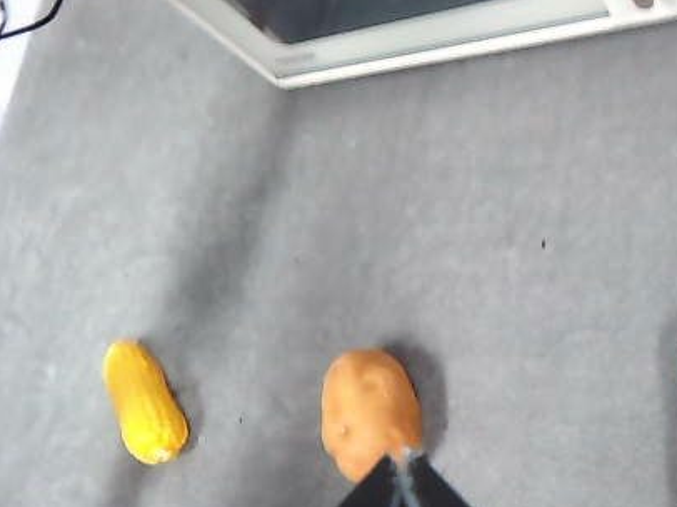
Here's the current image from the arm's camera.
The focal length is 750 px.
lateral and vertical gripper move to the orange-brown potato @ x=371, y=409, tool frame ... Left: 0.023 m, then down: 0.144 m
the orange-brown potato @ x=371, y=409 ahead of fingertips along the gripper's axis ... 0.302 m
